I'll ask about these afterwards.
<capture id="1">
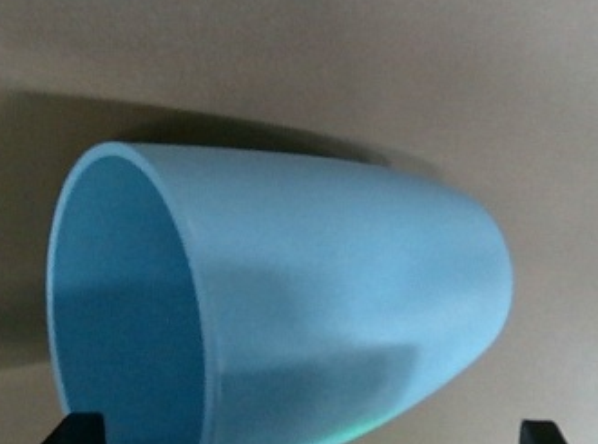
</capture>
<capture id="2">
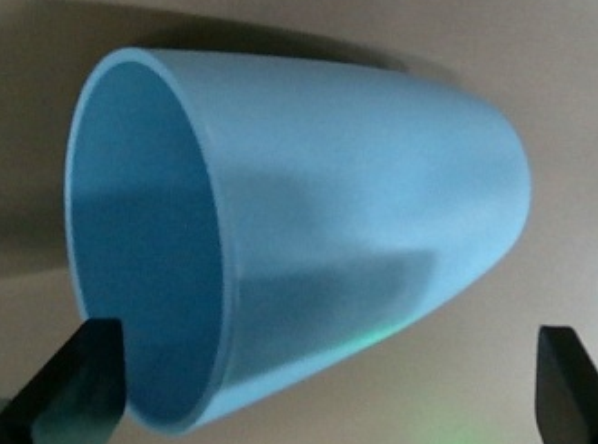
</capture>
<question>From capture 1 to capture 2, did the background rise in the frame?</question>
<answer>yes</answer>
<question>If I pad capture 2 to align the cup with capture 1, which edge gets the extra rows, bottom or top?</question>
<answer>top</answer>
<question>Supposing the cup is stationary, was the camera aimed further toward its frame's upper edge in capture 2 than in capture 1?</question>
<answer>no</answer>
